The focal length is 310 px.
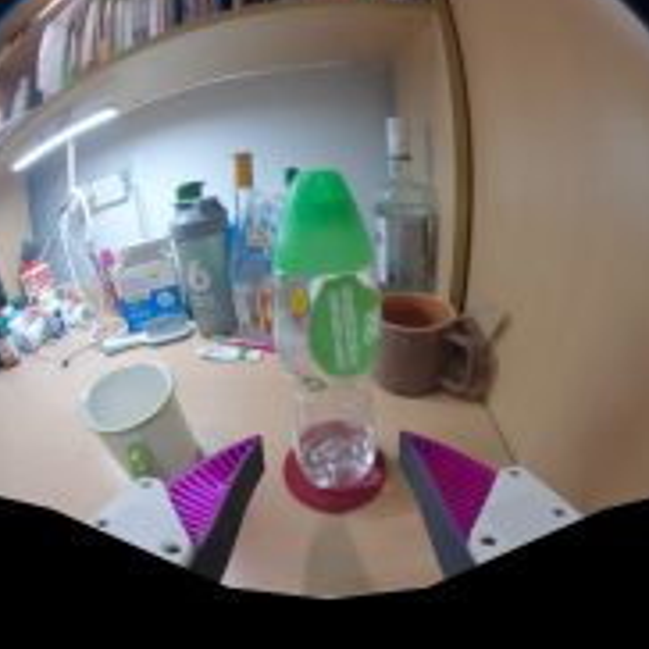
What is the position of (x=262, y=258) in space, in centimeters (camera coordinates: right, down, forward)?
(-9.0, -9.4, 43.5)

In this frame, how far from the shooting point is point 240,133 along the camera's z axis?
1.895 ft

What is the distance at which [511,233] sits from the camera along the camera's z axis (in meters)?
0.238

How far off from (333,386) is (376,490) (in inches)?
4.79

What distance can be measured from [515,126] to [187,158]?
67.0 cm

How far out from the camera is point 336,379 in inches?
6.85

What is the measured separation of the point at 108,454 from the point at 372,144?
0.716 metres

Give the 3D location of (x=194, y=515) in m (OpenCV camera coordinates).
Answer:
(-0.044, 0.064, 0.083)

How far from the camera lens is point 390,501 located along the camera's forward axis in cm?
22.3

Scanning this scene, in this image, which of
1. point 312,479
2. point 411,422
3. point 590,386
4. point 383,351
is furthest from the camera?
point 383,351

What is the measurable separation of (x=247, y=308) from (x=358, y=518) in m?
0.328

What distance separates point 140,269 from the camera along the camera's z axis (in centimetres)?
47.5

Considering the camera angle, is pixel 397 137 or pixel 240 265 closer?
pixel 397 137

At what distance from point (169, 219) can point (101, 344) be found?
360 mm

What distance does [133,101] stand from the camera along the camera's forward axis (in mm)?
390

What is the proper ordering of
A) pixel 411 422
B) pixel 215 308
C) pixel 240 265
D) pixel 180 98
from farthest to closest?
pixel 180 98, pixel 215 308, pixel 240 265, pixel 411 422

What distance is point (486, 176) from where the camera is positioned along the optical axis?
26.2cm

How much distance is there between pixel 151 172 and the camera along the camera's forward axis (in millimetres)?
607

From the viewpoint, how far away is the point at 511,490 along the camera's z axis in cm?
8.2

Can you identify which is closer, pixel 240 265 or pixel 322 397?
pixel 322 397

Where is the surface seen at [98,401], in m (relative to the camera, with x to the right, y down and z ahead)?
(-0.215, 0.074, 0.231)

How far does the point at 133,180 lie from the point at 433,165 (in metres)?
0.690

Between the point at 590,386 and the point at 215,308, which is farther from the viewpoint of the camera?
the point at 215,308
